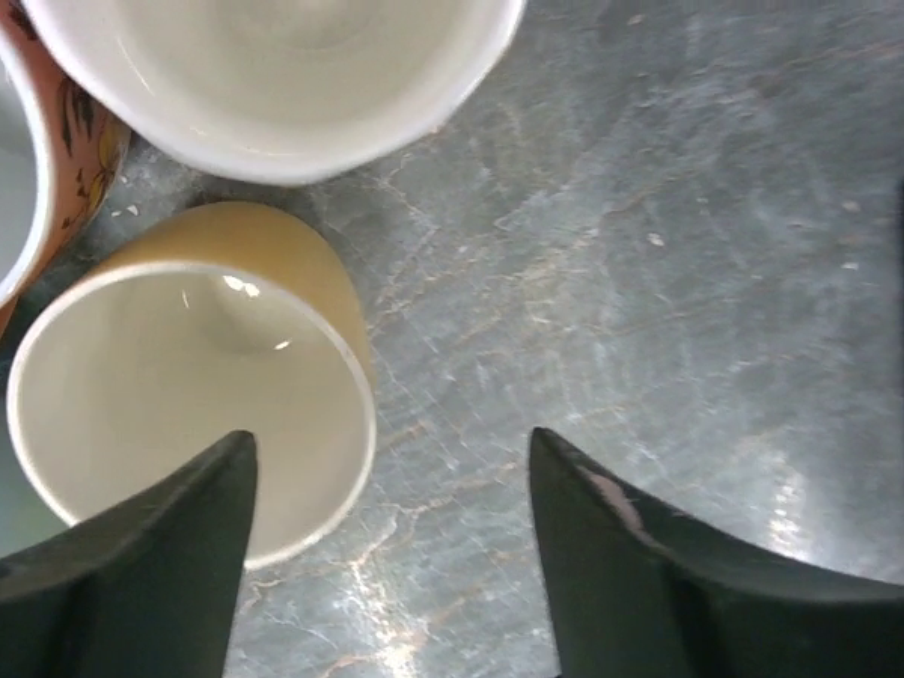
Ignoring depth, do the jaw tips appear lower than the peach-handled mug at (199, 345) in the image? yes
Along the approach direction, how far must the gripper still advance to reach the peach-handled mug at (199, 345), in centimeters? 7.3
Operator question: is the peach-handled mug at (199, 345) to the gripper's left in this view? yes
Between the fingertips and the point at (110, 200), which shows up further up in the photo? the point at (110, 200)
